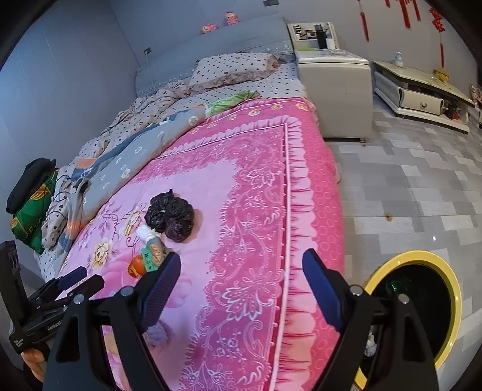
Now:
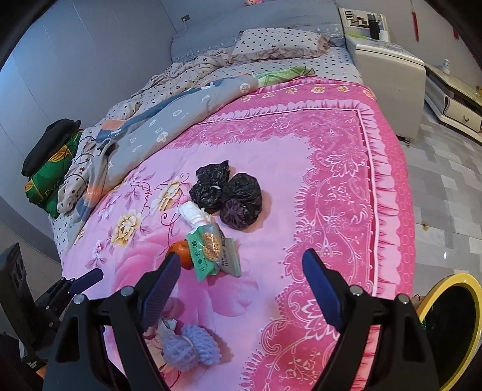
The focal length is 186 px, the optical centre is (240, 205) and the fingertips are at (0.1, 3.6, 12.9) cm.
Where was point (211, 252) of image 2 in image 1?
[157, 259]
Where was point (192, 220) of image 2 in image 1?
[145, 239]
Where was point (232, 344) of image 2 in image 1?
[176, 330]
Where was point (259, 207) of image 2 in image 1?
[190, 222]
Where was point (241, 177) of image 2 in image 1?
[175, 200]
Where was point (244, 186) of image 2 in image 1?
[177, 207]
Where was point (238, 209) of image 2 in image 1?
[174, 225]
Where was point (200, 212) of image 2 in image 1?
[151, 232]
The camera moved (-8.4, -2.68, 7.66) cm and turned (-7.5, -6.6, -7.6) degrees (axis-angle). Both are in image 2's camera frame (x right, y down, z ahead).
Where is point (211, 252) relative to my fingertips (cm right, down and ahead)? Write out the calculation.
Match in image 1: (157, 259)
Lens distortion: too large to triangulate
Depth by eye: about 24.9 cm
Right of the camera: about -4.0 cm
Down from the camera: about 6.6 cm
From the fingertips = (right, down, depth) - fingertips = (-4.0, 6.6, 24.9) - (0.1, 3.6, 12.9) = (-4.1, 3.0, 12.0) cm
Between the fingers? no
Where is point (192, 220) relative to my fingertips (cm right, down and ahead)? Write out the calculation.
Match in image 1: (145, 239)
Lens distortion: too large to triangulate
Depth by eye: about 30.5 cm
Right of the camera: about -8.2 cm
Down from the camera: about 2.7 cm
From the fingertips = (right, down, depth) - fingertips = (-8.2, 2.7, 30.5) - (0.1, 3.6, 12.9) = (-8.3, -0.9, 17.6) cm
Between the fingers? no
